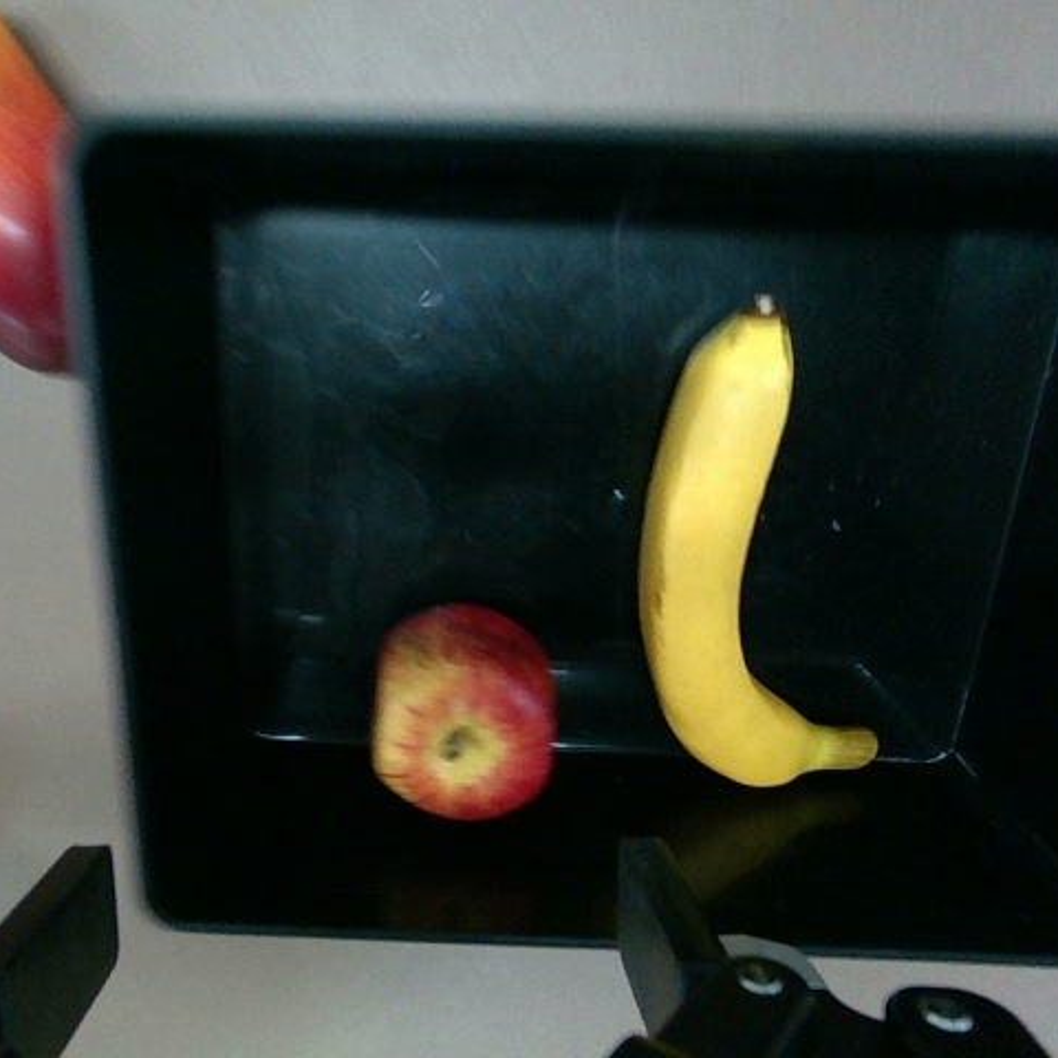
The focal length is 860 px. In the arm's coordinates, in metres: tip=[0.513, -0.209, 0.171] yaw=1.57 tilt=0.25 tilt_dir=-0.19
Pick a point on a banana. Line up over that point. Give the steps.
Banana: pixel (730, 408)
Where the gripper would land: (420, 545)
Error right in the image ≈ 0.105 m
Error up in the image ≈ 0.059 m
Image right, in the arm's axes = (cos(yaw), sin(yaw)) = (cos(1.57), sin(1.57)) = (0.001, 1.000)
Image up, in the arm's axes = (-sin(yaw), cos(yaw)) = (-1.000, 0.001)
Move = error right × image right + error up × image up = 0.105 × (0.001, 1.000) + 0.059 × (-1.000, 0.001) = (-0.059, 0.105) m
Target = tip + move = (0.513, -0.209) + (-0.059, 0.105) = (0.454, -0.104) m
Length of the move = √((-0.059)² + 0.105²) = 0.120 m
Lined up before the move (within 0.02 m)? 0.120 ≥ 0.02, so no
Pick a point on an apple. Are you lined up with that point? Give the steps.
Apple: pixel (466, 688)
Where the gripper would land: (420, 545)
Error right in the image ≈ 0.018 m
Error up in the image ≈ -0.029 m
Image right, in the arm's axes = (cos(yaw), sin(yaw)) = (cos(1.57), sin(1.57)) = (0.001, 1.000)
Image up, in the arm's axes = (-sin(yaw), cos(yaw)) = (-1.000, 0.001)
Move = error right × image right + error up × image up = 0.018 × (0.001, 1.000) + (-0.029) × (-1.000, 0.001) = (0.029, 0.018) m
Target = tip + move = (0.513, -0.209) + (0.029, 0.018) = (0.542, -0.191) m
Length of the move = √(0.029² + 0.018²) = 0.034 m
Lined up (within 0.02 m)? 0.034 ≥ 0.02, so no
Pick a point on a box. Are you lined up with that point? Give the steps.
Box: pixel (382, 351)
Where the gripper would land: (420, 545)
Error right in the image ≈ -0.012 m
Error up in the image ≈ 0.075 m
Image right, in the arm's axes = (cos(yaw), sin(yaw)) = (cos(1.57), sin(1.57)) = (0.001, 1.000)
Image up, in the arm's axes = (-sin(yaw), cos(yaw)) = (-1.000, 0.001)
Move = error right × image right + error up × image up = -0.012 × (0.001, 1.000) + 0.075 × (-1.000, 0.001) = (-0.075, -0.012) m
Target = tip + move = (0.513, -0.209) + (-0.075, -0.012) = (0.438, -0.221) m
Length of the move = √((-0.075)² + (-0.012)²) = 0.076 m
Lined up (within 0.02 m)? 0.076 ≥ 0.02, so no
